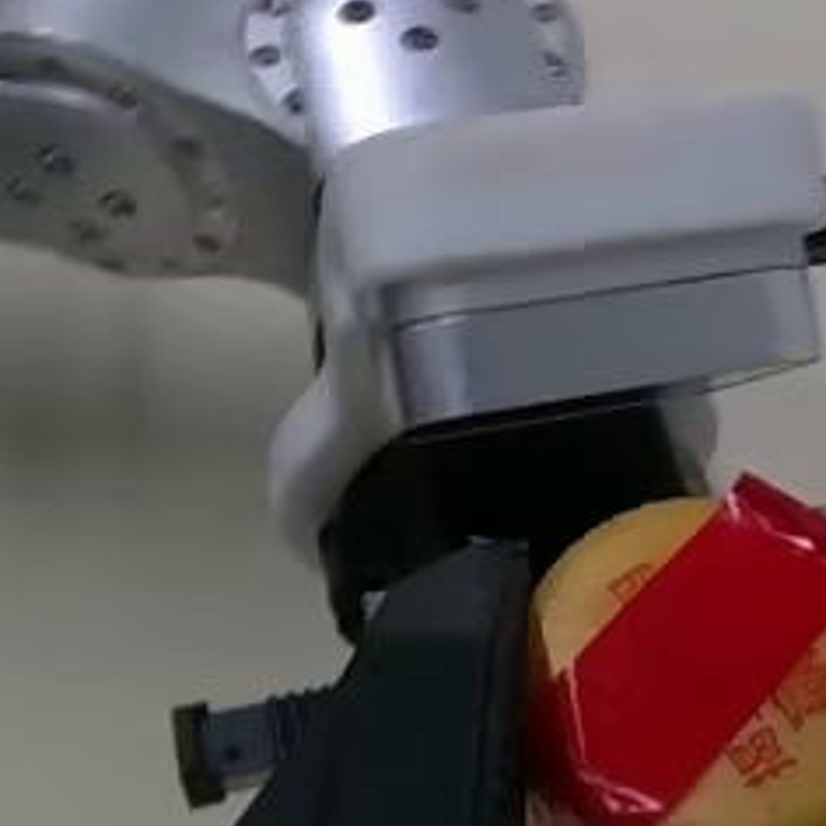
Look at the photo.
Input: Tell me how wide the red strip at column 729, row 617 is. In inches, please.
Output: 0.4 in
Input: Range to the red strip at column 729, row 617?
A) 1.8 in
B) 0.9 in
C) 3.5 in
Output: C) 3.5 in
